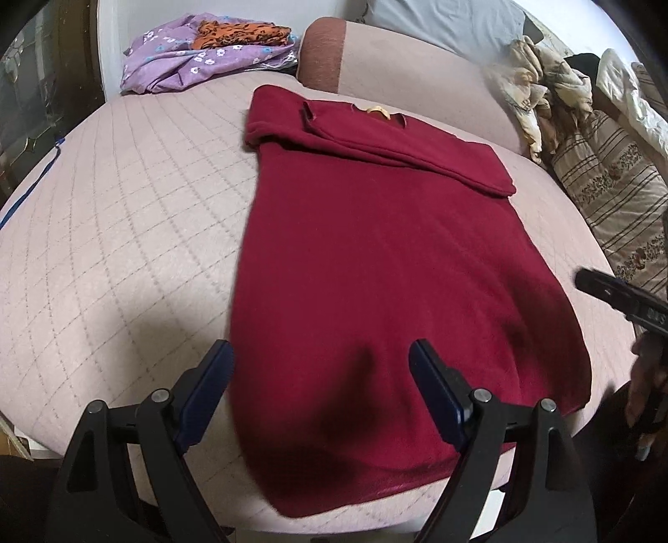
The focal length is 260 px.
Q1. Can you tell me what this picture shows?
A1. A dark red garment lies spread out on a pale quilted surface, with cushions and crumpled fabrics behind it and black gripper jaws in the foreground.

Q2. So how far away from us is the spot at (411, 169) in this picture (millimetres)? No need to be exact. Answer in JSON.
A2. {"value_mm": 280}

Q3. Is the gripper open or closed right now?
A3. It's open.

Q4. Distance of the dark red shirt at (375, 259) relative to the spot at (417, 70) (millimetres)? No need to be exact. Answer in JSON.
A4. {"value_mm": 596}

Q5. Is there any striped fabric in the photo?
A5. Yes, there is striped fabric on the right side.

